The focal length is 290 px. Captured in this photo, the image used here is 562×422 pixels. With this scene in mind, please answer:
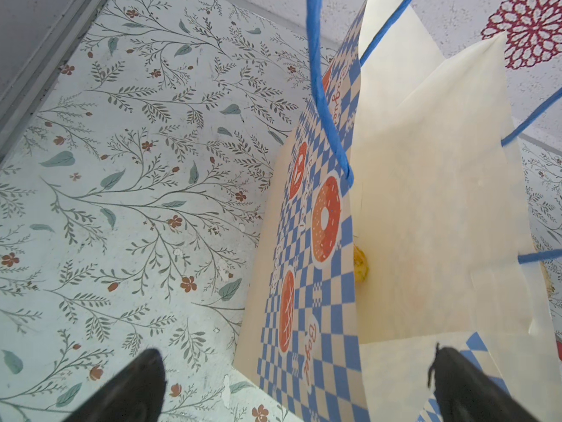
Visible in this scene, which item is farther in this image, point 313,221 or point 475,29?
point 475,29

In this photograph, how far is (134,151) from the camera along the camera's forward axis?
39.3 cm

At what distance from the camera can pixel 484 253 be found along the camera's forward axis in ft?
0.614

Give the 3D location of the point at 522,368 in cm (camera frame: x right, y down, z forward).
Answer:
(13.4, 8.1, 15.1)

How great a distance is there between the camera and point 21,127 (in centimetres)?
37.8

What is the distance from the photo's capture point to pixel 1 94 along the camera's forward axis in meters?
0.412

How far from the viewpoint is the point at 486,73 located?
210mm

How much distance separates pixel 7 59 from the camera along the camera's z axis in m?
0.406

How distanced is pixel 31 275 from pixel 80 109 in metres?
0.198

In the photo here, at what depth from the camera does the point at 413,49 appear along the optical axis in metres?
0.218

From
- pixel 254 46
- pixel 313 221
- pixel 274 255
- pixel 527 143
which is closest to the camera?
pixel 313 221

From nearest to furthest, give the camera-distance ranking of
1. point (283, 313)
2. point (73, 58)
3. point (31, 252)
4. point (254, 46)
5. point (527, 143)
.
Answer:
point (283, 313) → point (31, 252) → point (73, 58) → point (254, 46) → point (527, 143)

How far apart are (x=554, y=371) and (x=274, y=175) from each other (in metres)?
0.333

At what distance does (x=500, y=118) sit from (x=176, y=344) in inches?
14.67

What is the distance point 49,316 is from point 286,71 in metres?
0.455

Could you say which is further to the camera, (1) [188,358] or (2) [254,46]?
(2) [254,46]

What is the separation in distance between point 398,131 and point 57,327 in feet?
1.329

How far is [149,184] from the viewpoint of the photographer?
385 mm

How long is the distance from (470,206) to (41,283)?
1.385 feet

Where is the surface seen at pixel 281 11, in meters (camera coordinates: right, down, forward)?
(0.003, -0.366, 0.552)

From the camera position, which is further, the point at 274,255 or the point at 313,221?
the point at 274,255

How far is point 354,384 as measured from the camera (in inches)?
4.40

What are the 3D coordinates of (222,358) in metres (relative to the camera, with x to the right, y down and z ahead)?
(-0.067, 0.160, 0.348)
